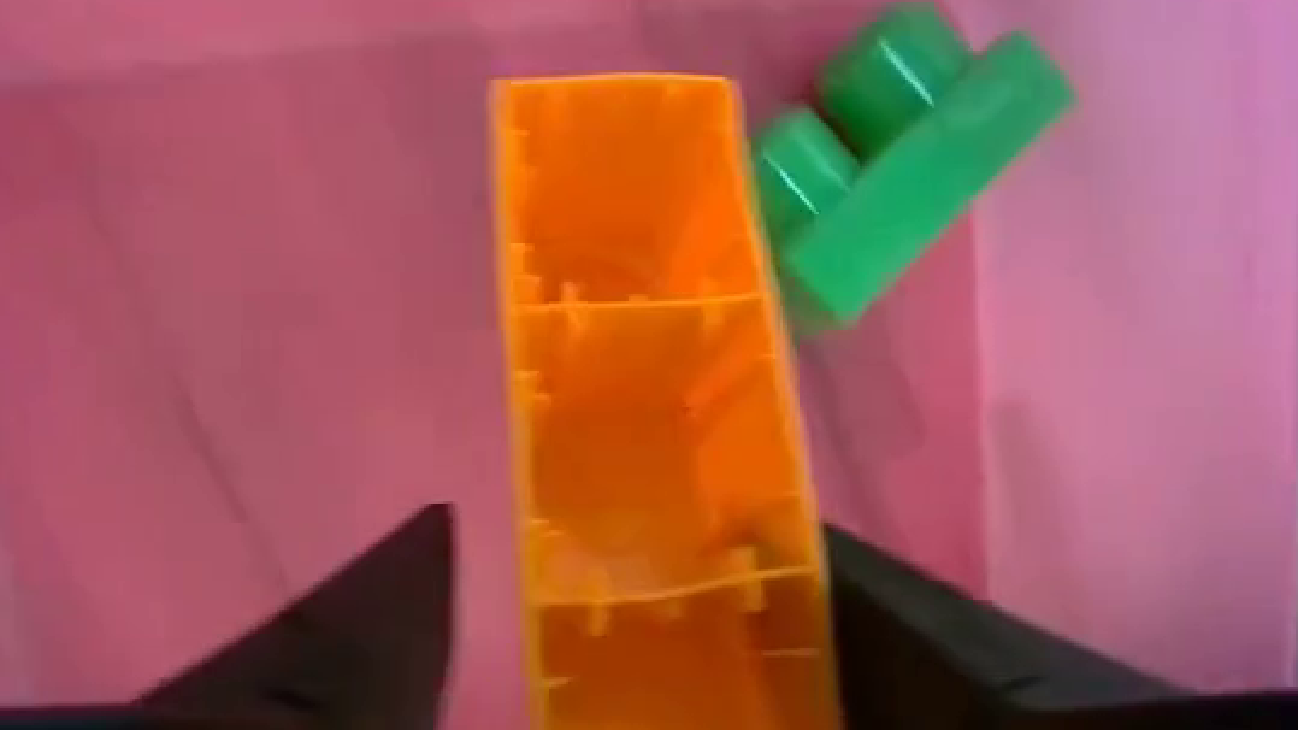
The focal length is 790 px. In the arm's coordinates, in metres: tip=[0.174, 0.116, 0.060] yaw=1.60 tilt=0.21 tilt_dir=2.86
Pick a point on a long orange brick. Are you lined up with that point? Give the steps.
Long orange brick: pixel (646, 418)
Where the gripper would land: (619, 542)
Gap right in the image ≈ 0.004 m
Gap up in the image ≈ 0.017 m
Image right, in the arm's axes = (cos(yaw), sin(yaw)) = (cos(1.60), sin(1.60)) = (-0.029, 1.000)
Image up, in the arm's axes = (-sin(yaw), cos(yaw)) = (-1.000, -0.029)
Move = gap right × image right + gap up × image up = 0.004 × (-0.029, 1.000) + 0.017 × (-1.000, -0.029) = (-0.017, 0.004) m
Target = tip + move = (0.174, 0.116) + (-0.017, 0.004) = (0.157, 0.120) m
Distance to move = √((-0.017)² + 0.004²) = 0.017 m
Lined up (within 0.02 m)? 0.017 < 0.02, so yes
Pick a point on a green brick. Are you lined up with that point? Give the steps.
Green brick: pixel (911, 162)
Where the gripper would land: (619, 542)
Gap right in the image ≈ 0.065 m
Gap up in the image ≈ 0.059 m
Image right, in the arm's axes = (cos(yaw), sin(yaw)) = (cos(1.60), sin(1.60)) = (-0.029, 1.000)
Image up, in the arm's axes = (-sin(yaw), cos(yaw)) = (-1.000, -0.029)
Move = gap right × image right + gap up × image up = 0.065 × (-0.029, 1.000) + 0.059 × (-1.000, -0.029) = (-0.061, 0.063) m
Target = tip + move = (0.174, 0.116) + (-0.061, 0.063) = (0.113, 0.179) m
Distance to move = √((-0.061)² + 0.063²) = 0.088 m
Lined up (within 0.02 m)? 0.088 ≥ 0.02, so no
